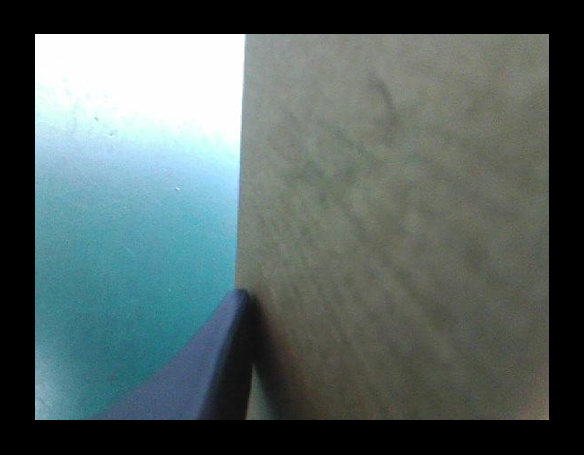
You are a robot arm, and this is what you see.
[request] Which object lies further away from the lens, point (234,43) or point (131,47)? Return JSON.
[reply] {"estimate": "point (234,43)"}
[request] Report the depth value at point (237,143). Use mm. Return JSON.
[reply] {"estimate_mm": 291}
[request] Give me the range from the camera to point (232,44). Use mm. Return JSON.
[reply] {"estimate_mm": 293}
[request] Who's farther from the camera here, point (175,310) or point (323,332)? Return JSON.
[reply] {"estimate": "point (175,310)"}
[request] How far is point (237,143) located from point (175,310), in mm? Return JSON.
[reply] {"estimate_mm": 114}
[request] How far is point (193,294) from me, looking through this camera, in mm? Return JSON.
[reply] {"estimate_mm": 265}
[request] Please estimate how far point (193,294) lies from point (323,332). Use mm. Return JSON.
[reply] {"estimate_mm": 205}
